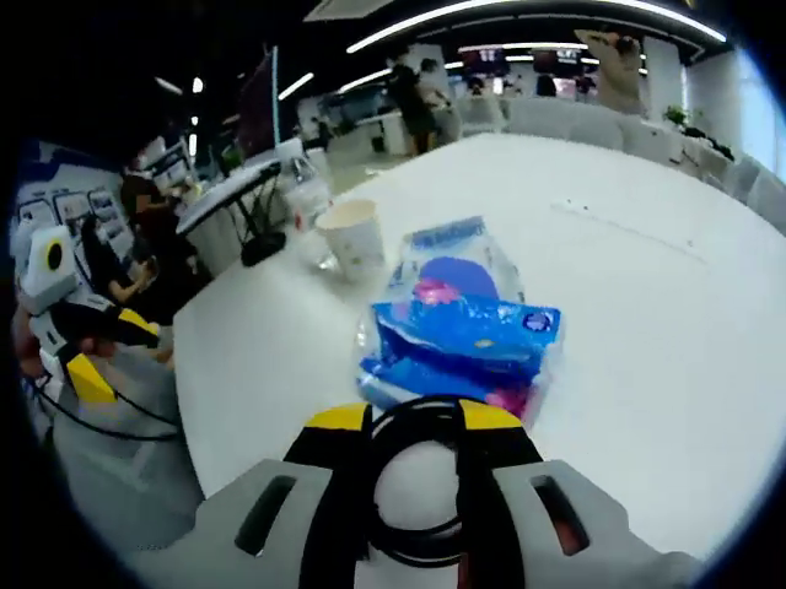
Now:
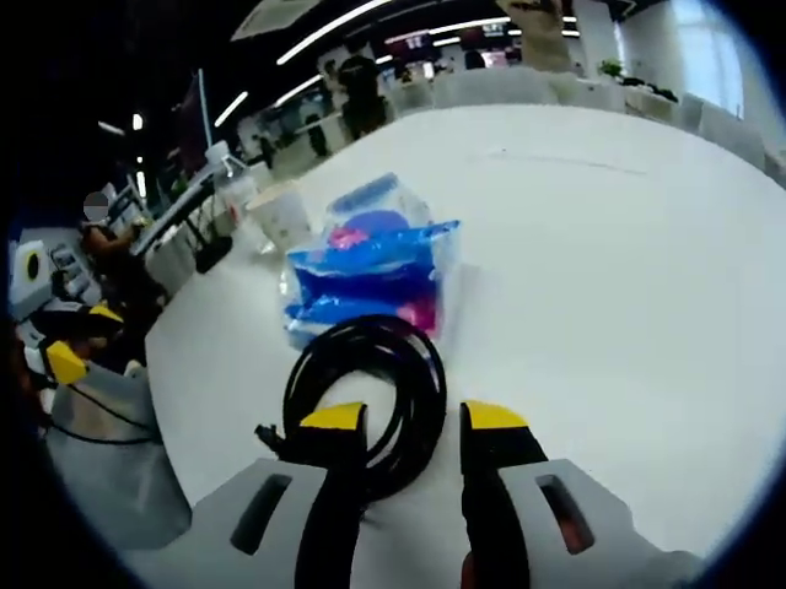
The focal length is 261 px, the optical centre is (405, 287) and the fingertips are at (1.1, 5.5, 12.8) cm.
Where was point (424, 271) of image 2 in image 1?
[528, 373]
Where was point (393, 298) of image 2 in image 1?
[485, 382]
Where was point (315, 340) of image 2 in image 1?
[395, 407]
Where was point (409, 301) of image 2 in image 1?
[500, 388]
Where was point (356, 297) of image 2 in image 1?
[445, 371]
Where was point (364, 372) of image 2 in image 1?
[438, 443]
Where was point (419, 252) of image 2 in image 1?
[529, 356]
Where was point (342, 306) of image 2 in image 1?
[428, 377]
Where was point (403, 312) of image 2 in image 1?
[493, 398]
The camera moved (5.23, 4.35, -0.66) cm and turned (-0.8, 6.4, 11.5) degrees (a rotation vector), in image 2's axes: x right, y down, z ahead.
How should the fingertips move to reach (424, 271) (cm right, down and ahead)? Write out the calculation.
Same point in image 1: (528, 373)
Lens distortion: too large to triangulate
Depth by eye ≈ 15.2 cm
Right of the camera = (x − centre x) × depth / focal length = (424 − 405) × 15.2 / 261 = 1.1 cm
Down from the camera = (y − centre y) × depth / focal length = (271 − 287) × 15.2 / 261 = -0.9 cm
Offset = (right, down, depth) − fingertips = (1.1, -0.9, 15.2) − (1.1, 5.5, 12.8) = (0.0, -6.4, 2.4) cm
Between the fingers? no
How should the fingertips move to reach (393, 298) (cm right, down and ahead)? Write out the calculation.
Same point in image 1: (485, 382)
Lens distortion: too large to triangulate
Depth by eye ≈ 16.8 cm
Right of the camera = (x − centre x) × depth / focal length = (393 − 405) × 16.8 / 261 = -0.8 cm
Down from the camera = (y − centre y) × depth / focal length = (298 − 287) × 16.8 / 261 = 0.7 cm
Offset = (right, down, depth) − fingertips = (-0.8, 0.7, 16.8) − (1.1, 5.5, 12.8) = (-1.9, -4.8, 4.0) cm
Between the fingers? no
